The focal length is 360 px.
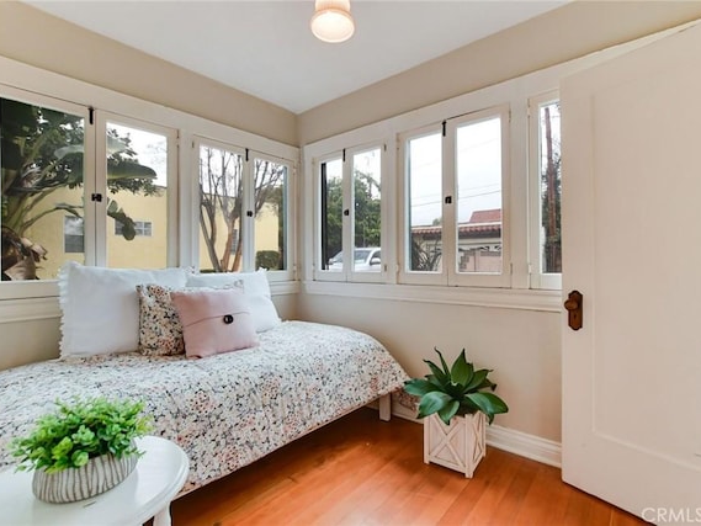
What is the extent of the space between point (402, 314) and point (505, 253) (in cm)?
82

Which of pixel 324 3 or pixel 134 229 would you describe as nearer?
pixel 324 3

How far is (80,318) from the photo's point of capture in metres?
1.80

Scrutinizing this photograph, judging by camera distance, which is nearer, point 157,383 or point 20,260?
point 157,383

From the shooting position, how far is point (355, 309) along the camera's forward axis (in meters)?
2.78

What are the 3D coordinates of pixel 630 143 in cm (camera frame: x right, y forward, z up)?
(118, 146, 50)

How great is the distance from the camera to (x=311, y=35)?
211 cm

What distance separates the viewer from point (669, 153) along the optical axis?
135cm

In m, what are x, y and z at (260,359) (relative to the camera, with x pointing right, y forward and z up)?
(-0.44, 1.78, -0.48)

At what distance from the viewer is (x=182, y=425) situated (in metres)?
1.39

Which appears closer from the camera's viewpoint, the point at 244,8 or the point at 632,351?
the point at 632,351

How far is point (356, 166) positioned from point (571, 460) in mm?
2276

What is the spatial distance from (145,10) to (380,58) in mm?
1346

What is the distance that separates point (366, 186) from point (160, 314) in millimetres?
1647

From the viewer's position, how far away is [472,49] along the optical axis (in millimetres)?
2179

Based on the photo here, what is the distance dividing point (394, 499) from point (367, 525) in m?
0.20

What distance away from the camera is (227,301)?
1.98 m

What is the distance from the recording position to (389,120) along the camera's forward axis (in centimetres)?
256

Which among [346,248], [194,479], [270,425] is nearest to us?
[194,479]

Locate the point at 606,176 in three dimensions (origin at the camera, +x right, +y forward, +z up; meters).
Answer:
(1.13, 1.53, 0.38)

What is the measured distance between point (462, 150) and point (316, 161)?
4.37 ft

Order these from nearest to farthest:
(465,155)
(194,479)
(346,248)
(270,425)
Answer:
1. (194,479)
2. (270,425)
3. (465,155)
4. (346,248)

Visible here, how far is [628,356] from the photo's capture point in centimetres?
147
